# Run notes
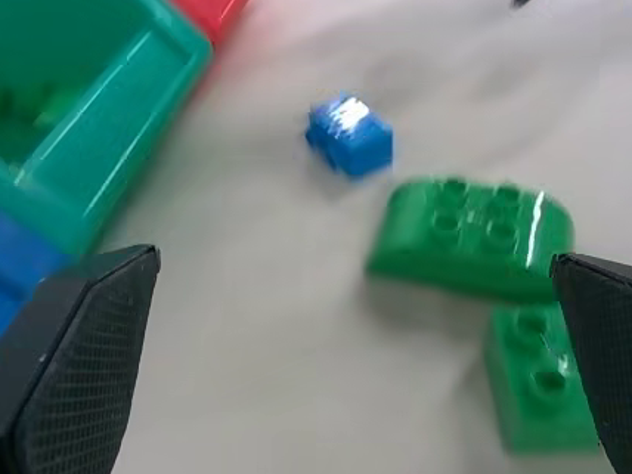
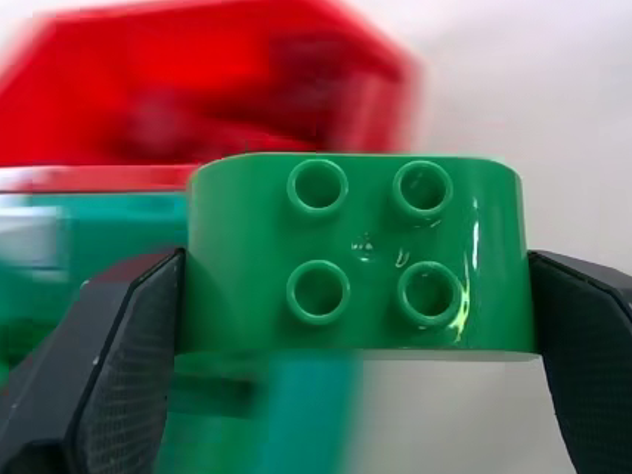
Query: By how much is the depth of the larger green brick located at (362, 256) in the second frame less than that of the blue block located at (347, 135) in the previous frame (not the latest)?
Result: 14 centimetres
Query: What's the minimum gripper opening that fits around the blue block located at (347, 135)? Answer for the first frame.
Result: 4 centimetres
